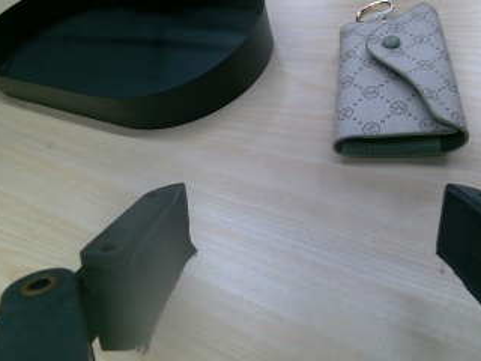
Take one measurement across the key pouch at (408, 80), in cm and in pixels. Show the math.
Physical span ~ 6.1 cm
Edge pixels: (338, 80), (454, 80)
Apparent span = 454 - 338 = 116 px
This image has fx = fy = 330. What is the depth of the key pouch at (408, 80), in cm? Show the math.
Depth = focal length * physical span / apparent span = 330 * 6.1 / 116 = 17.4 cm
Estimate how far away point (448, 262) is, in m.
0.097
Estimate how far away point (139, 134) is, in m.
0.225
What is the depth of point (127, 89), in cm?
25.7
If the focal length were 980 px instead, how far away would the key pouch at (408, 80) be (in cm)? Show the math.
Depth = focal length * physical span / apparent span = 980 * 6.1 / 116 = 51.5 cm
